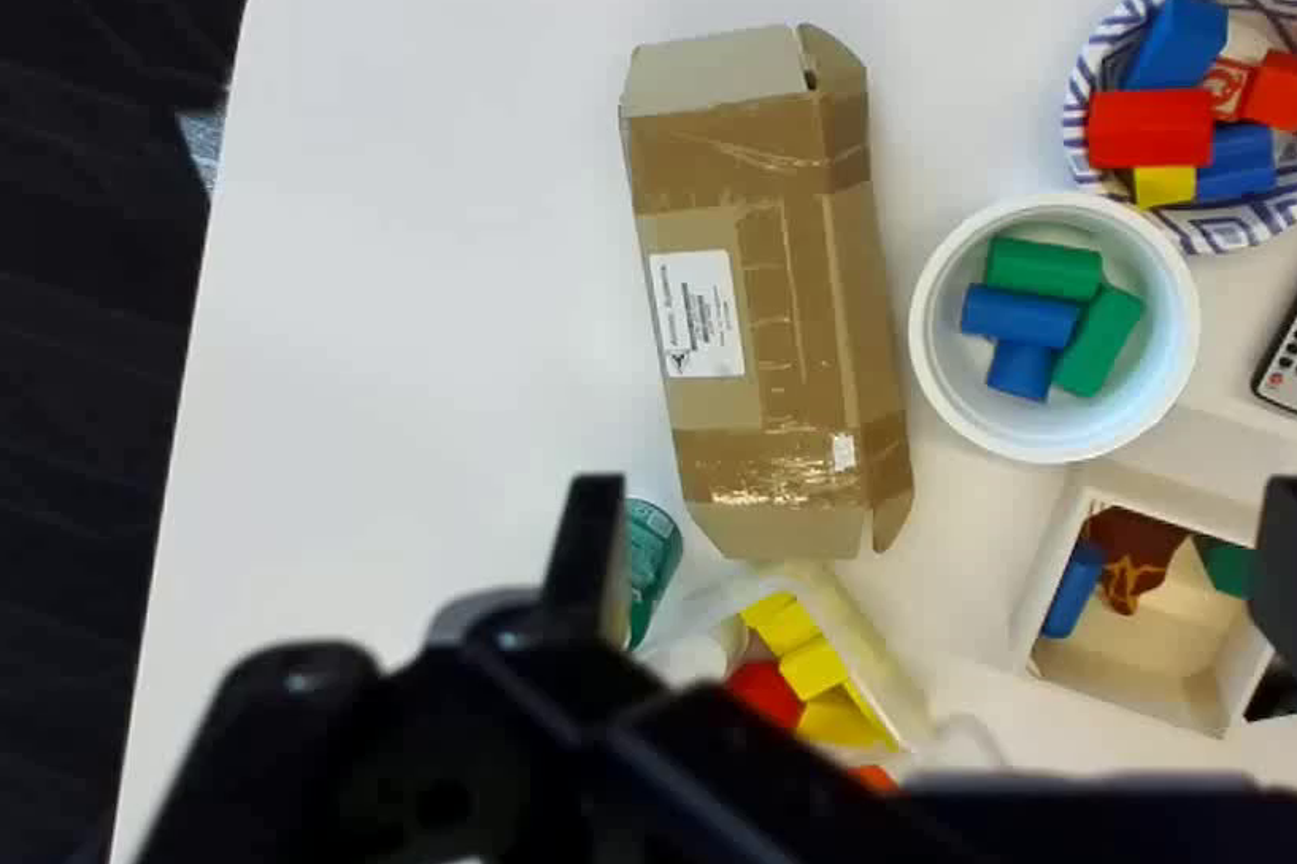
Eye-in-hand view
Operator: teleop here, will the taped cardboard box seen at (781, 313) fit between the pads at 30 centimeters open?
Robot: Yes
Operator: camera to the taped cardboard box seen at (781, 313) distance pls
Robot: 65.9 centimeters
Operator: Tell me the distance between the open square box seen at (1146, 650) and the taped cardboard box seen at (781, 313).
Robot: 32.3 centimeters
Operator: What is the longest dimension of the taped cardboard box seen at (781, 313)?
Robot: 31.3 centimeters
